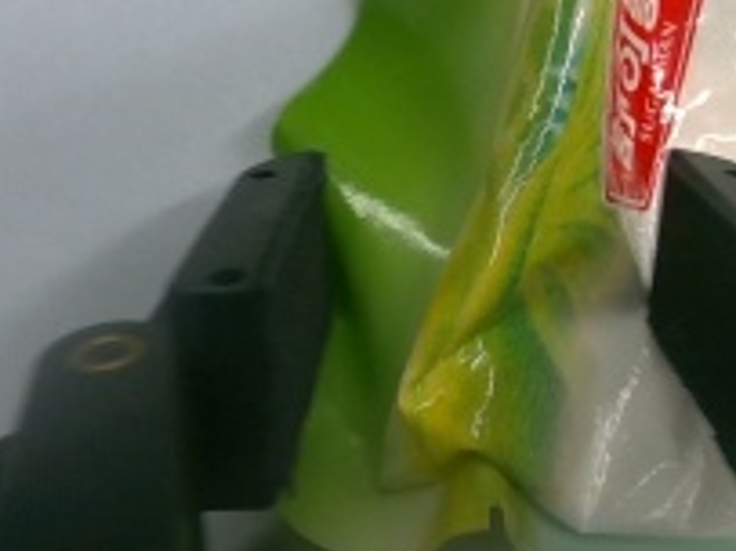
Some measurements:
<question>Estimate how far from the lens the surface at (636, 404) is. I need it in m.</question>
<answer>0.089</answer>
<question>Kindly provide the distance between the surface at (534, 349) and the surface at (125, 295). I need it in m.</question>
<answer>0.053</answer>
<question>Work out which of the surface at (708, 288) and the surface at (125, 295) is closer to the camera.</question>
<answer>surface at (708, 288)</answer>
